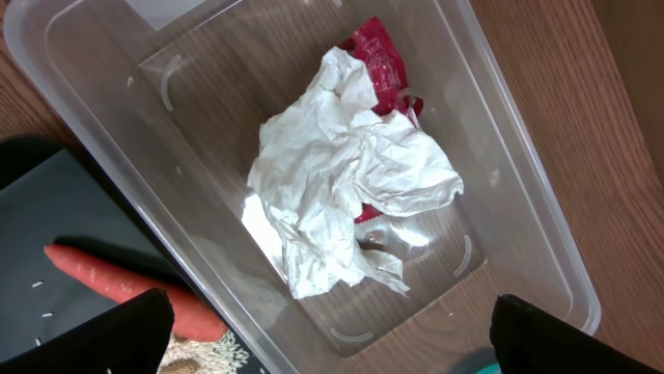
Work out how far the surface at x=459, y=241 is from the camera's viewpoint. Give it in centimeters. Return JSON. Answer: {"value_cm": 30.0}
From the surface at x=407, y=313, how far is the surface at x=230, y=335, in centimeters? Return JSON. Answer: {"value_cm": 15.2}
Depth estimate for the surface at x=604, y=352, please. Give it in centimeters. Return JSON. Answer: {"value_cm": 6.2}
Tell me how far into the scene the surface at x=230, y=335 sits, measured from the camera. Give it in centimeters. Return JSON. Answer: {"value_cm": 27.0}
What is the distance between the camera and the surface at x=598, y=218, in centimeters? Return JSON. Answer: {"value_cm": 32.8}
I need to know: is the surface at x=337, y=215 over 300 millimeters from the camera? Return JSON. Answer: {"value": false}
